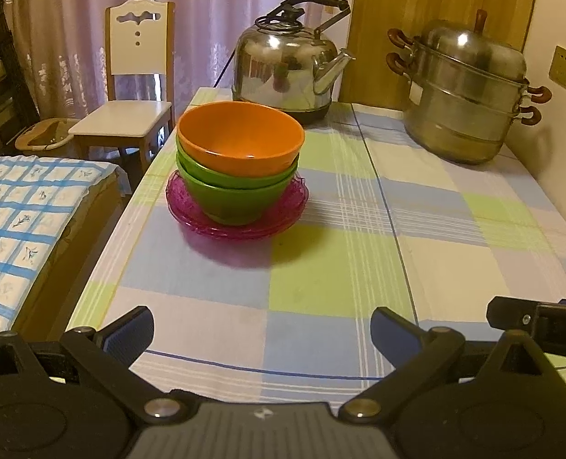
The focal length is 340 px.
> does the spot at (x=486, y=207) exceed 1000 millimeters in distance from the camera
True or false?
false
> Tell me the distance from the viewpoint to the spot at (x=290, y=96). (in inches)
25.6 inches
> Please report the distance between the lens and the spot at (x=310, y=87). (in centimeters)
64.3 centimeters
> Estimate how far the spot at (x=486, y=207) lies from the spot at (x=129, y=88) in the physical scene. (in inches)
68.6 inches
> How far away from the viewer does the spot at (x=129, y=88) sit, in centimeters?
159.3 centimeters
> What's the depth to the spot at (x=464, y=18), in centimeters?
65.3 centimeters
